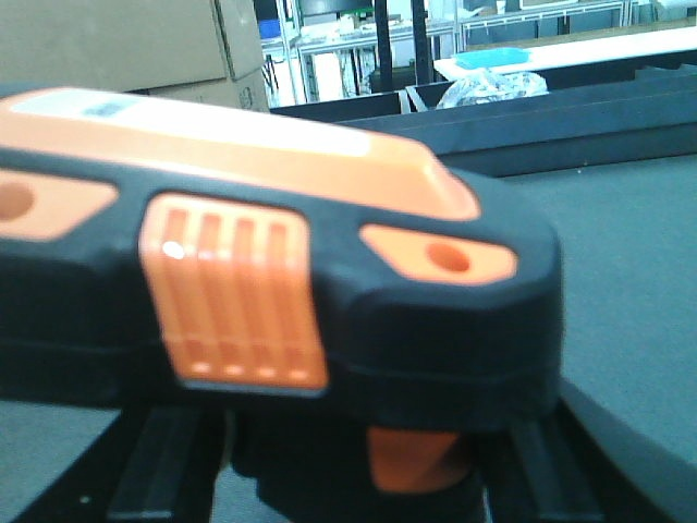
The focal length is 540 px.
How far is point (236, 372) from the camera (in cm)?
6.7
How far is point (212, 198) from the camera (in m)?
0.067
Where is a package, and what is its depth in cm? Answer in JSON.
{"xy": [482, 86], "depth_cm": 144.6}
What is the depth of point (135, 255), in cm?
6.0
